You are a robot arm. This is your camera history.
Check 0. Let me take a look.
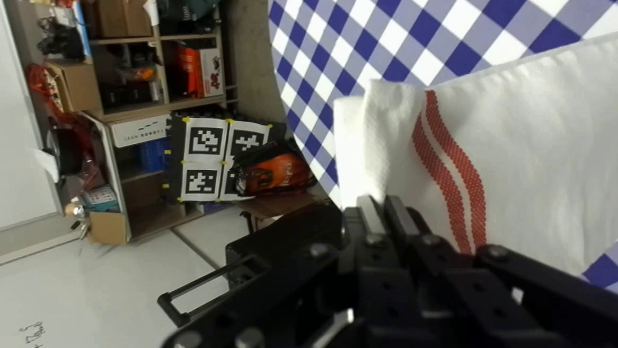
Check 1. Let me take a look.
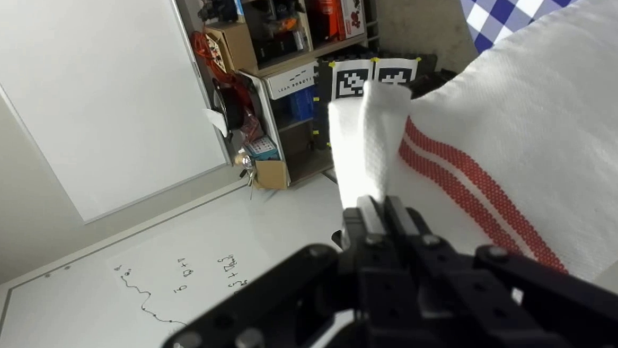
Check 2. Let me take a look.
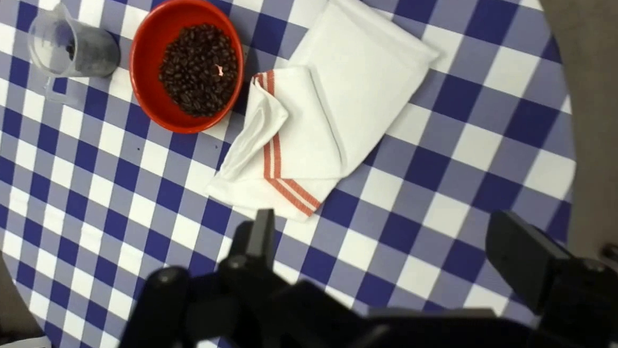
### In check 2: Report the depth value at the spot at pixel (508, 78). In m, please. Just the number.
0.43

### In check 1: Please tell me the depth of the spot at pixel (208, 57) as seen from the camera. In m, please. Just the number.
2.28

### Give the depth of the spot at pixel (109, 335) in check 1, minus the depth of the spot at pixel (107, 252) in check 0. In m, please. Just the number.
-0.32

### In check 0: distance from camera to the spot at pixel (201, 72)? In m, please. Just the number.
2.05

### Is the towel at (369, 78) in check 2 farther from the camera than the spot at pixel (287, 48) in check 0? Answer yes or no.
no

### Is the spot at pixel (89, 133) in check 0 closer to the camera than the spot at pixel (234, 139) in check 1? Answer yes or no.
yes

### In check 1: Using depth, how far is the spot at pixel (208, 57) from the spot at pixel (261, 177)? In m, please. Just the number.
0.77

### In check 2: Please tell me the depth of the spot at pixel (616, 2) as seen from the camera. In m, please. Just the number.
1.04

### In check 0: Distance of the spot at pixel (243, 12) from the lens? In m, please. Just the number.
2.09

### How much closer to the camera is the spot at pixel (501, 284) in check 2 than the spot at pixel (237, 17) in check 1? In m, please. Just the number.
1.58

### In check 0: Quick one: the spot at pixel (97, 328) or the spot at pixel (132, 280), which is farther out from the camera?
spot at pixel (132, 280)

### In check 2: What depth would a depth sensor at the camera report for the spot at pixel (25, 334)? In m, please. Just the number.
1.73

